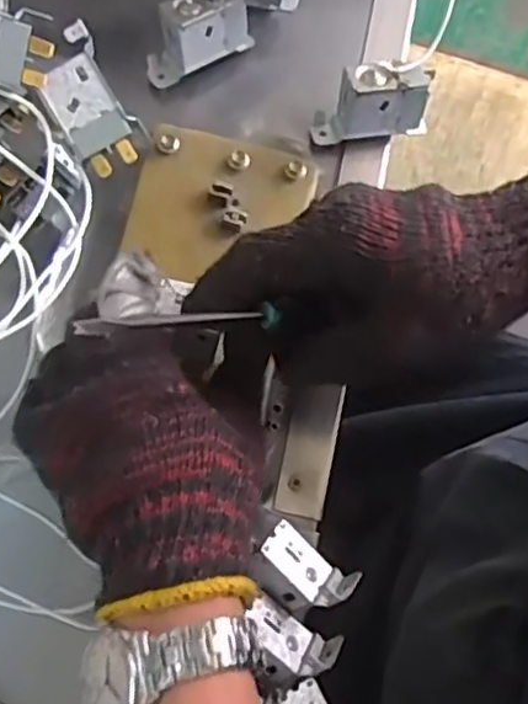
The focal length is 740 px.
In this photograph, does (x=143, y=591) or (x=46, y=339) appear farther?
(x=46, y=339)

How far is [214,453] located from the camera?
295 mm

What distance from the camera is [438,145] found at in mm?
1309

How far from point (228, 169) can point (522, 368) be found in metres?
0.22

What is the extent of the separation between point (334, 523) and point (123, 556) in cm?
27.1

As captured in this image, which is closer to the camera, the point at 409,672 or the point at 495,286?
the point at 495,286

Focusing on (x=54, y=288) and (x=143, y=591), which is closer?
(x=143, y=591)

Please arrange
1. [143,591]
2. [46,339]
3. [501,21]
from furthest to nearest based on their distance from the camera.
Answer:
[501,21], [46,339], [143,591]

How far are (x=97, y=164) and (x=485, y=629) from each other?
287 millimetres

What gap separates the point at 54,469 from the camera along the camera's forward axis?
0.32 m

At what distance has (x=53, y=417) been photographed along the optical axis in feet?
1.02

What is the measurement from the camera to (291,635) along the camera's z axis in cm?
31.6

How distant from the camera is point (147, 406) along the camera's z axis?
11.57 inches

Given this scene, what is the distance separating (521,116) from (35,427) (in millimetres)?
1226

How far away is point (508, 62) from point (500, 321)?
121.7cm

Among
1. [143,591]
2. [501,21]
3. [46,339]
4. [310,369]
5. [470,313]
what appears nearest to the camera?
[143,591]

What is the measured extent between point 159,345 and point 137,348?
1.0 cm

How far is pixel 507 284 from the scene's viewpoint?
301 mm

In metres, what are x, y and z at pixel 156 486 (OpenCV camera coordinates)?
(-0.042, 0.053, 0.286)

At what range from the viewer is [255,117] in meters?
0.45

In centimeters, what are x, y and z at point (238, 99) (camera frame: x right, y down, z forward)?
(-1.6, -15.4, 45.9)

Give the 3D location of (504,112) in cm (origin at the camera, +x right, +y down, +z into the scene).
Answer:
(41.7, -41.6, 132.9)

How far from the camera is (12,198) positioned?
0.38 meters
